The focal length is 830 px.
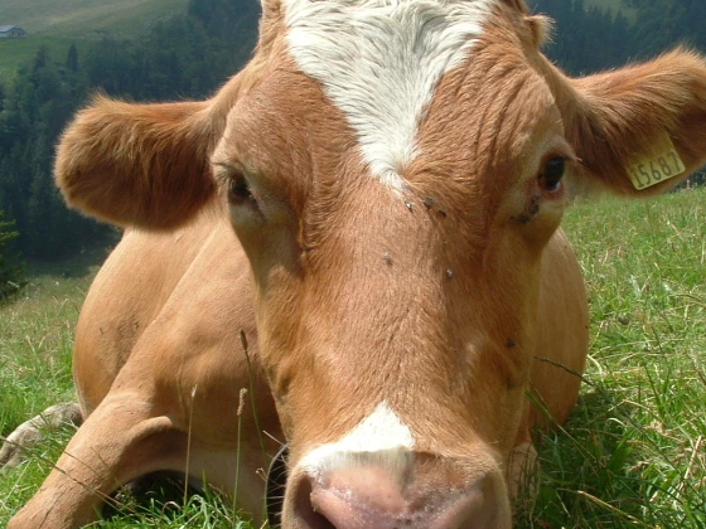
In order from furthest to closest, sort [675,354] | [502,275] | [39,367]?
[39,367] > [675,354] > [502,275]

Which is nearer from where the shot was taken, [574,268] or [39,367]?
[574,268]

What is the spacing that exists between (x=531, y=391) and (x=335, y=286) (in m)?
1.72

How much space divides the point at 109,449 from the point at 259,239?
4.81 feet

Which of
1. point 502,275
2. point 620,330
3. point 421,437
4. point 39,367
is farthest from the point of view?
point 39,367

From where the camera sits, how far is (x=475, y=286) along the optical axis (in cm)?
219

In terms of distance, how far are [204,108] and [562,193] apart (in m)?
1.67

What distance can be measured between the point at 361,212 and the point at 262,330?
0.66 metres

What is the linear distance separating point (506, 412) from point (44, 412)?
13.2ft

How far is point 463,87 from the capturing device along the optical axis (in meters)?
2.45

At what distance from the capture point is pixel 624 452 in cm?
307

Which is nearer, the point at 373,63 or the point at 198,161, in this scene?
the point at 373,63

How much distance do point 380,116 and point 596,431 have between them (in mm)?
1730

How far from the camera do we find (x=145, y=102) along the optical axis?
3.85 meters

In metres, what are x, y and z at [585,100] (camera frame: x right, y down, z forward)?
(0.96, -0.68, 3.44)

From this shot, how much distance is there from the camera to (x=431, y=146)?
7.47 ft

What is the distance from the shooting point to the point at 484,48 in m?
2.62

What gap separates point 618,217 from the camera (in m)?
9.48

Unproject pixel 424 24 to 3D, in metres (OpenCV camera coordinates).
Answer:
(0.23, -0.76, 2.64)

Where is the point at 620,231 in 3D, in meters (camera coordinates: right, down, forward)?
(2.66, -0.33, 8.24)

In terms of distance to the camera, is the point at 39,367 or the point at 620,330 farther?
the point at 39,367

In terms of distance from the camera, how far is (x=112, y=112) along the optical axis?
352 cm

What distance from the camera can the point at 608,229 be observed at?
28.1 feet
